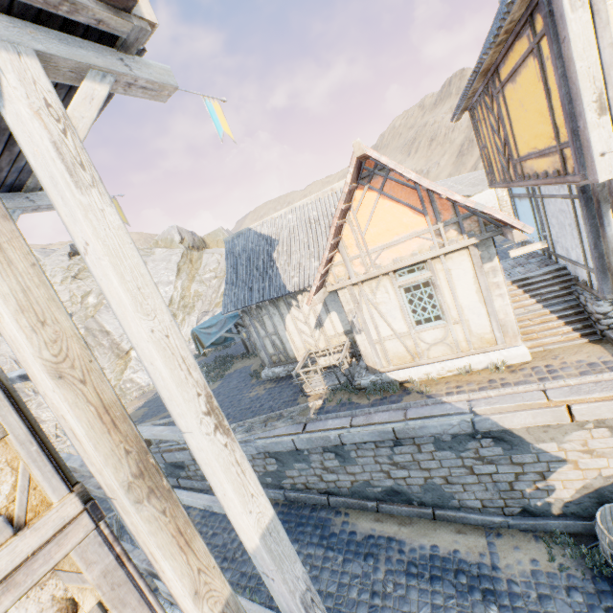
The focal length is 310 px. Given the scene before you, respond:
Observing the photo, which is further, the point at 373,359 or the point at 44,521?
the point at 373,359

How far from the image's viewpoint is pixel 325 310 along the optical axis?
1188 cm

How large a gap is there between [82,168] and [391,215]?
674 cm

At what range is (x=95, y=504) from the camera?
1.88 m

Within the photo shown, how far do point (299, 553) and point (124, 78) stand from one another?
9968 millimetres

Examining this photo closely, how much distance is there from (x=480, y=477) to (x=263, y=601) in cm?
580

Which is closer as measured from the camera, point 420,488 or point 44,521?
point 44,521

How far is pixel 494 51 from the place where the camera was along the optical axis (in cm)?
631

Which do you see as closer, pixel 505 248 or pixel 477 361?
pixel 477 361

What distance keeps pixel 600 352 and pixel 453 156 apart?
82.0m

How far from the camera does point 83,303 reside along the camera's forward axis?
107 feet

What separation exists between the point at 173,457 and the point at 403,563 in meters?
7.80

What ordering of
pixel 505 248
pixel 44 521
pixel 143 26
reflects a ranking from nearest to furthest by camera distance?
pixel 44 521 < pixel 143 26 < pixel 505 248

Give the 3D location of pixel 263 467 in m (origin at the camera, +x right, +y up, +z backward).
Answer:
(-1.33, -5.03, -9.55)

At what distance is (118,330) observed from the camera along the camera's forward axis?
31.1 meters

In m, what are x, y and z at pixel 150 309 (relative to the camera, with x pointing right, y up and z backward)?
(-1.14, -0.02, -2.25)

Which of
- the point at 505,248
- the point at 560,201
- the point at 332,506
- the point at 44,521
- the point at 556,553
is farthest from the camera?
the point at 505,248

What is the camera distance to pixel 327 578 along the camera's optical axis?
23.7ft

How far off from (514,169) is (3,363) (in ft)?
132

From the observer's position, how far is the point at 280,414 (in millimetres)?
10109

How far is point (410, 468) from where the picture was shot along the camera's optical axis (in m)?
7.79

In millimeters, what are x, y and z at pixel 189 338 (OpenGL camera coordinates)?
(-11867, -3245, -31000)

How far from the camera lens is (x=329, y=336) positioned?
12.2m
